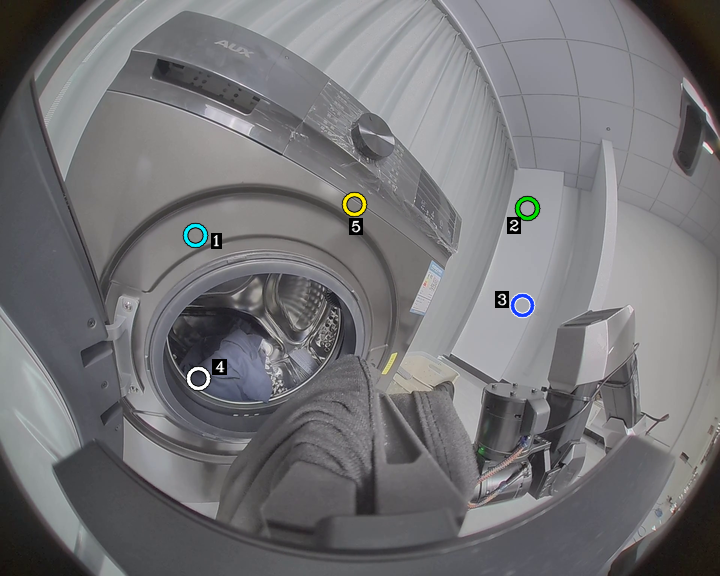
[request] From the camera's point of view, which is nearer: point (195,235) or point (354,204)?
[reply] Point (195,235)
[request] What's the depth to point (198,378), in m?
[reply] 0.32 m
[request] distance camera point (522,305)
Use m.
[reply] 1.83 m
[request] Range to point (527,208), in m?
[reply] 1.91 m
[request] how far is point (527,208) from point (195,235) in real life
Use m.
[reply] 3.09 m
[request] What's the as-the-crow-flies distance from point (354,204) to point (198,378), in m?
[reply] 0.46 m
